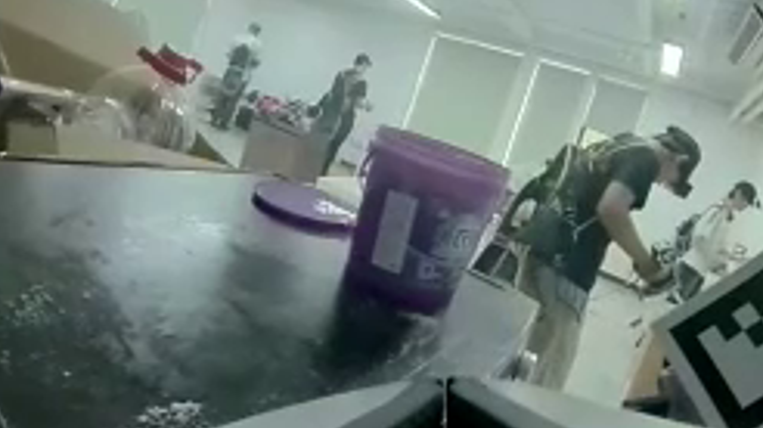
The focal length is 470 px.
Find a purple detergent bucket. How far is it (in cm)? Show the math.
Pixel: (426, 212)
Edges: (361, 205), (478, 244)
Apparent size = √((478 − 361)² + (244 − 205)²) = 123 px
Actual size ≈ 13.2 cm
Distance = focal length × actual size / apparent size = 470 × 13.2 / 123 = 50.4 cm
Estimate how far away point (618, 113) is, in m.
4.33
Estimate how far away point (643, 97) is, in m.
4.29
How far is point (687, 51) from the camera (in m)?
4.09
